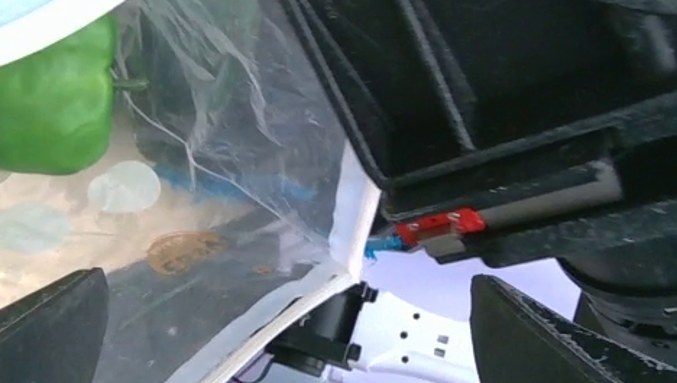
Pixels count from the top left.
[request] Work out how far the point at x=385, y=318 is from the camera's viewpoint. Tell me briefly.
[reply] Maybe 19.5 inches.
[request] Distance from the point at x=25, y=304 to the point at x=385, y=318? Tell me briefly.
[reply] Around 15.8 inches, point to point.
[request] Tell me if the point at x=25, y=304 is nearer to the camera than 2 inches. Reply YES or NO.
[reply] NO
[request] Looking at this photo, what's the depth of the point at x=373, y=292? Tell me briefly.
[reply] Roughly 19.9 inches from the viewpoint.
